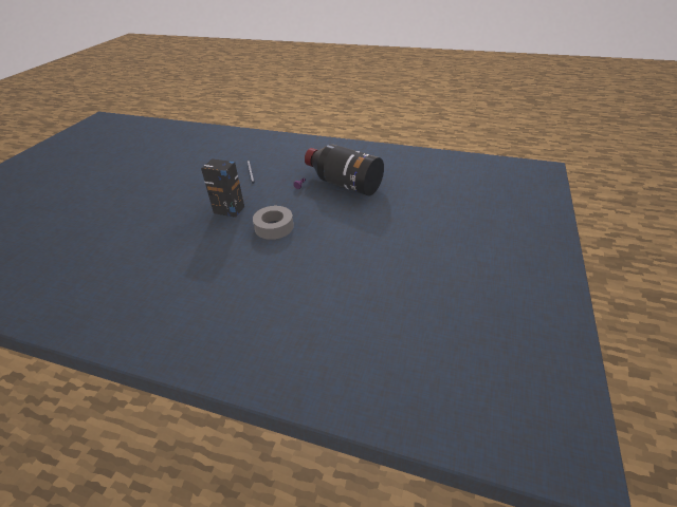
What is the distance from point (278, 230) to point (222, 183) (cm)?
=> 10.9 centimeters
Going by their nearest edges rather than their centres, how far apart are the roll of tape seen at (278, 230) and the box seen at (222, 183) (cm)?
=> 3.9 centimeters
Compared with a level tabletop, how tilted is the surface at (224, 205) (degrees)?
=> 90°
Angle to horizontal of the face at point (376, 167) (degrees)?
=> 89°
